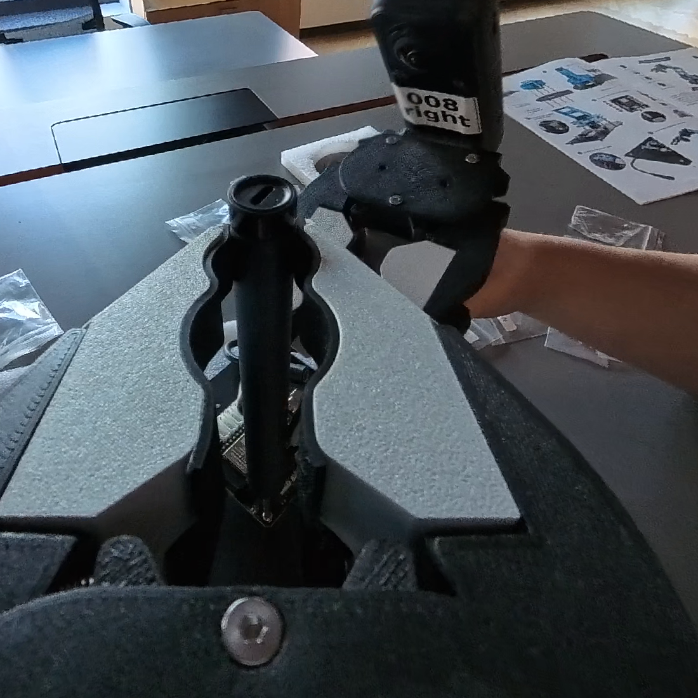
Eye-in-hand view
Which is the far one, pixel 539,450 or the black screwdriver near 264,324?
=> The farther one is the black screwdriver near 264,324.
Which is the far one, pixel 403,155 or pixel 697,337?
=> The farther one is pixel 697,337.
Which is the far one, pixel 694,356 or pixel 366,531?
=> The farther one is pixel 694,356.
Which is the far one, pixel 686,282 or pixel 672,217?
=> The farther one is pixel 672,217.
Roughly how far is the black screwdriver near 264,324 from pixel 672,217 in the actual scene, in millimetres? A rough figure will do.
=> Somewhere around 516 mm.
